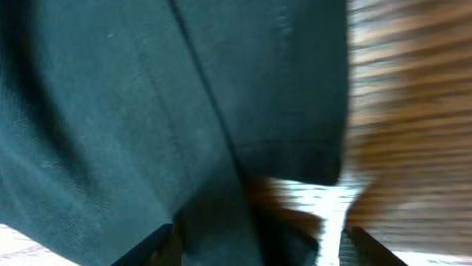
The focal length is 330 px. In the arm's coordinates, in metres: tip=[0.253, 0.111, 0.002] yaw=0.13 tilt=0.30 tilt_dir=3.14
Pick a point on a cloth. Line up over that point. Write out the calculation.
Cloth: pixel (144, 71)
Where the gripper would land: (267, 224)
Error right in the picture ≈ -0.039 m
Error up in the picture ≈ 0.045 m
Picture right, in the arm's axes = (cos(yaw), sin(yaw)) = (cos(0.13), sin(0.13)) = (0.992, 0.130)
Picture up, in the arm's axes = (-sin(yaw), cos(yaw)) = (-0.130, 0.992)
Move = error right · picture right + error up · picture up = -0.039 · (0.992, 0.130) + 0.045 · (-0.130, 0.992) = (-0.045, 0.040) m
Target = tip + move = (0.253, 0.111) + (-0.045, 0.040) = (0.208, 0.151) m
Length of the move = √((-0.045)² + 0.040²) = 0.060 m
Lined up already (within 0.02 m)? 0.060 ≥ 0.02, so no
